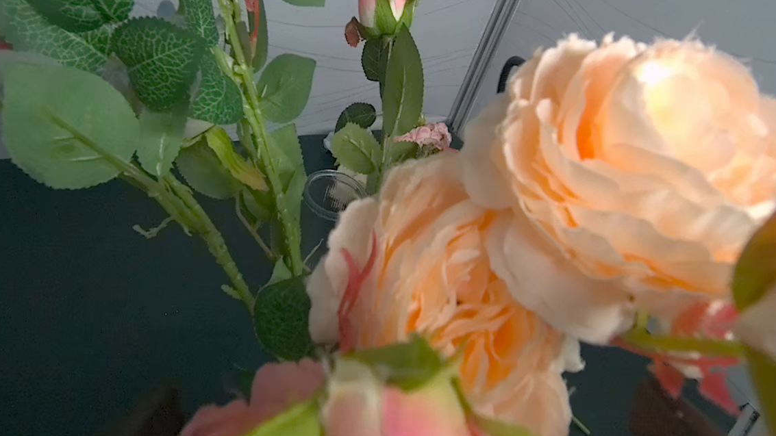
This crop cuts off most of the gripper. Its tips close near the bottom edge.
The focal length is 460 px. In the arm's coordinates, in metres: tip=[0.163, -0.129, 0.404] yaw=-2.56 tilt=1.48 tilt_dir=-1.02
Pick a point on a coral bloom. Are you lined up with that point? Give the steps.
Coral bloom: at (423, 285)
Where the gripper would land, going straight down: below the image
Offset right in the image ≈ 0.000 m
Offset up in the image ≈ 0.020 m
Image right, in the arm's axes = (cos(yaw), sin(yaw)) = (cos(-2.56), sin(-2.56)) = (-0.836, -0.549)
Image up, in the arm's axes = (-sin(yaw), cos(yaw)) = (0.549, -0.836)
Move = offset right * image right + offset up * image up = 0.000 * (-0.836, -0.549) + 0.020 * (0.549, -0.836) = (0.011, -0.017) m
Goal = tip + move = (0.163, -0.129) + (0.011, -0.017) = (0.174, -0.146) m
Length of the move = sqrt(0.011^2 + (-0.017)^2) = 0.02025 m
Lined up (within 0.02 m)? 0.02025 >= 0.02, so no
